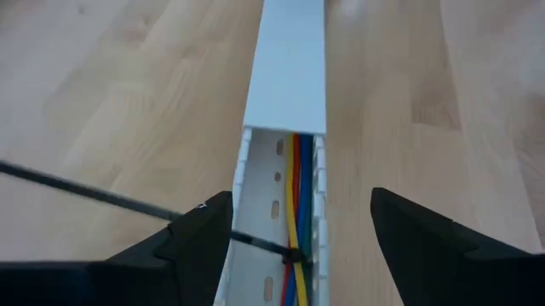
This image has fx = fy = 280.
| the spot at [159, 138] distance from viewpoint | 216mm |
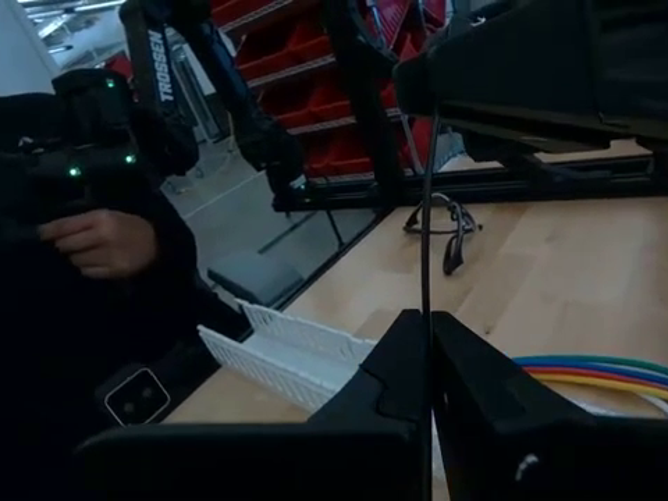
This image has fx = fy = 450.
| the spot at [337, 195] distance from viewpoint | 759mm |
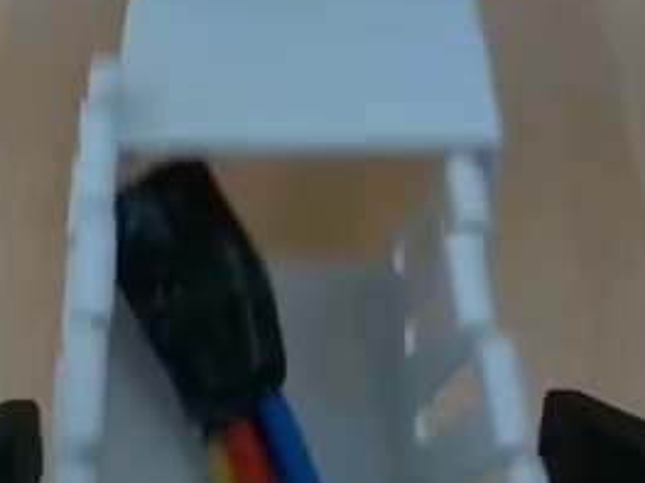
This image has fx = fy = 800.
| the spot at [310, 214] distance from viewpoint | 151mm |
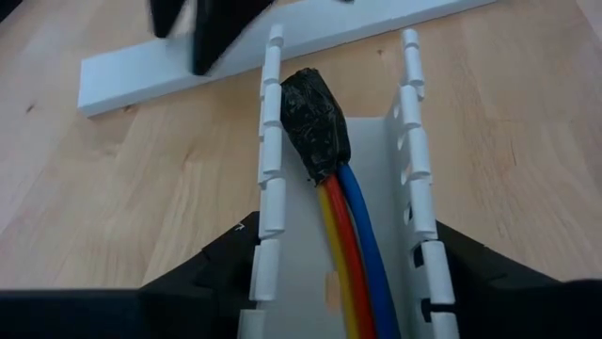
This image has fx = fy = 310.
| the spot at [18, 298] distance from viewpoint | 35mm |
